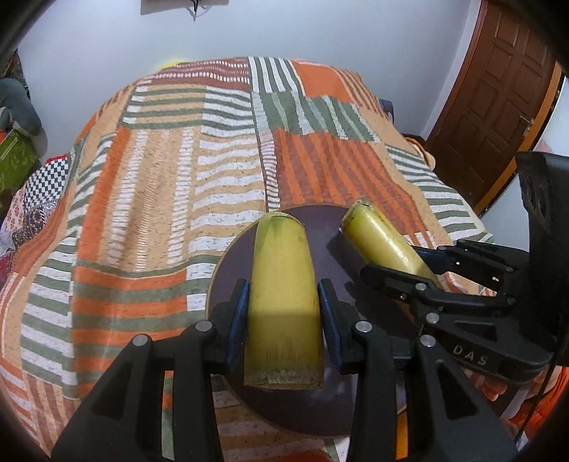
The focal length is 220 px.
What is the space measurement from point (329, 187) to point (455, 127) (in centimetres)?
203.8

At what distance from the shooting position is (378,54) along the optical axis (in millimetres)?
978

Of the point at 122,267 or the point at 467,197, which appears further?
the point at 467,197

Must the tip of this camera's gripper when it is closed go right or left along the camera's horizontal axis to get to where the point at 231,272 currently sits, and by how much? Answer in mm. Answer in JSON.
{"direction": "left", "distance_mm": 39}

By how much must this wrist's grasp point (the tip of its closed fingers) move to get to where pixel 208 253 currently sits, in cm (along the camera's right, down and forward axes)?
(-6.2, -1.5, 3.9)

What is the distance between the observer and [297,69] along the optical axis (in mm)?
400

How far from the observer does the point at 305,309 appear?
0.318 ft

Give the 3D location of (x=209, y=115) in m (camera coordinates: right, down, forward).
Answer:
(-0.106, -0.160, 0.264)

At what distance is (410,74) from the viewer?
1.15m

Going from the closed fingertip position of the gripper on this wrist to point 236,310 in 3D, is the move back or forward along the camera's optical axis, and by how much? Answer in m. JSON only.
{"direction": "back", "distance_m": 0.041}

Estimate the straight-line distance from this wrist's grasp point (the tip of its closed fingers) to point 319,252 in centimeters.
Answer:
6.2

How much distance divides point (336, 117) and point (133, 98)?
33.7 cm

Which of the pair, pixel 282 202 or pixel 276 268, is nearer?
pixel 276 268

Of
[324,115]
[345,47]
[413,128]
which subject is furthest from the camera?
[413,128]

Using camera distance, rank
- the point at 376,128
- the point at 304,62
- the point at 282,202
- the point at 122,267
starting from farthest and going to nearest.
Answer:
the point at 304,62 → the point at 376,128 → the point at 282,202 → the point at 122,267

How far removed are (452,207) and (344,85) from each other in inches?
13.99

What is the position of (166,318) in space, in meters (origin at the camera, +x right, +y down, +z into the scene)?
(-0.091, 0.068, 0.140)

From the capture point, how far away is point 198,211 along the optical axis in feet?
0.65

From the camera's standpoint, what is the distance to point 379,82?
1.18 meters

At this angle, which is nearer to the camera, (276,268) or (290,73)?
(276,268)

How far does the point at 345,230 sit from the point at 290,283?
73 mm

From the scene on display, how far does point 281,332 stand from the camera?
8.6 cm

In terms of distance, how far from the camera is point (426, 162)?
0.40 meters

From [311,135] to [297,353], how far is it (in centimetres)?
27.9

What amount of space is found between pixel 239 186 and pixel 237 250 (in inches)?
3.22

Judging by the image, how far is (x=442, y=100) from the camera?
1364mm

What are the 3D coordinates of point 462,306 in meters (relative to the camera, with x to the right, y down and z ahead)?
(0.092, 0.040, 0.080)
